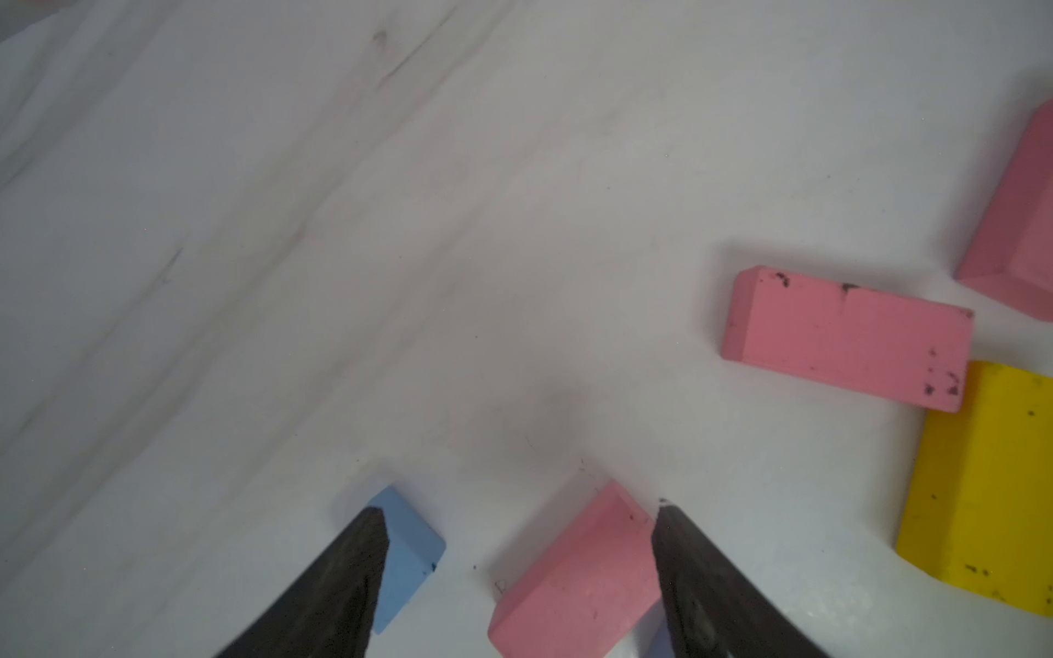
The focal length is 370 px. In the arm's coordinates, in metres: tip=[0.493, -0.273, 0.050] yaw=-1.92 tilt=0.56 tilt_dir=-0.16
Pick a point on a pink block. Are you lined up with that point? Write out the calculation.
Pink block: at (574, 576)
Spot straight below the gripper: (534, 481)
Offset right in the picture ≈ 0.014 m
Offset up in the picture ≈ -0.023 m
Picture right, in the arm's axes = (cos(yaw), sin(yaw)) = (cos(-1.92), sin(-1.92)) = (-0.342, -0.940)
Picture up, in the arm's axes = (-sin(yaw), cos(yaw)) = (0.940, -0.342)
Move = offset right * picture right + offset up * picture up = 0.014 * (-0.342, -0.940) + (-0.023) * (0.940, -0.342) = (-0.026, -0.005) m
New position = tip + move = (0.493, -0.273) + (-0.026, -0.005) = (0.467, -0.278) m
Length of the move = sqrt((-0.026)^2 + (-0.005)^2) = 0.026 m
Lined up (within 0.02 m)? 0.026 >= 0.02, so no
